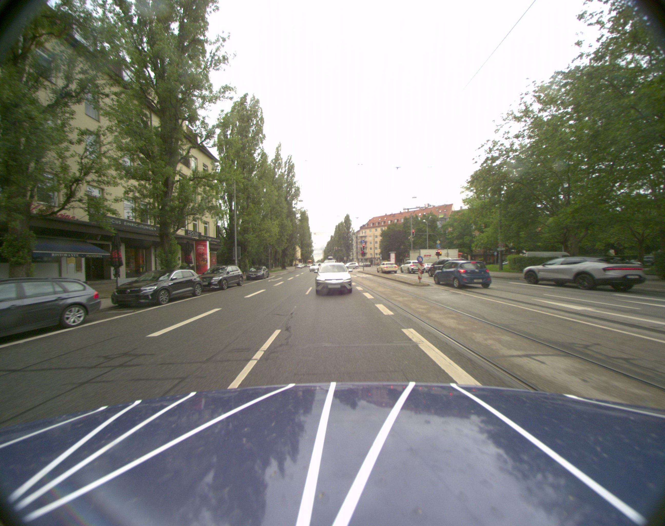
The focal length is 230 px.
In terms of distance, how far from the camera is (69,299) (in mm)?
6479

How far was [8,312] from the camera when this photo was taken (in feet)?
17.1

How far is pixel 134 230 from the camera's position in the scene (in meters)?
22.0

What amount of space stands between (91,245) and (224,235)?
26921 millimetres

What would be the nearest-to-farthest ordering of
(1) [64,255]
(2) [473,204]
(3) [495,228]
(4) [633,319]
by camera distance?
1. (4) [633,319]
2. (1) [64,255]
3. (3) [495,228]
4. (2) [473,204]

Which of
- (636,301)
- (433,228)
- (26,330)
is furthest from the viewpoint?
(433,228)

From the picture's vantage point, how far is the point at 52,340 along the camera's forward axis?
228 inches

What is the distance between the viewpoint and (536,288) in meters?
13.0

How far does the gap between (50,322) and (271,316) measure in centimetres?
546

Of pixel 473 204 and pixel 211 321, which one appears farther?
pixel 473 204

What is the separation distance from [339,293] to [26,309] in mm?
9762

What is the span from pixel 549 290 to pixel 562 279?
171 cm

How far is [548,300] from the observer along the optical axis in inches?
342

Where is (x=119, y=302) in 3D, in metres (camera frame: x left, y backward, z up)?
(8.30, -9.05, -1.42)

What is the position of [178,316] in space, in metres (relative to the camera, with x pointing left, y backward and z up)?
(5.43, -8.19, -1.78)

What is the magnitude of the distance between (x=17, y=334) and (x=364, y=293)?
10896 mm

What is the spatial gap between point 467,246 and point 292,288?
60601mm

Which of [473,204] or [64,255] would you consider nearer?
[64,255]

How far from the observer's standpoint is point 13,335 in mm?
5274

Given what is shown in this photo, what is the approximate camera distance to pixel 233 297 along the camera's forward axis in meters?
12.4

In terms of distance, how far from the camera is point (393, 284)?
15505 millimetres

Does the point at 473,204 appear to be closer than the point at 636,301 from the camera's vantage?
No

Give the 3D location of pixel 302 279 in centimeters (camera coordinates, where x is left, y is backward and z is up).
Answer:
(317, -2393, -136)
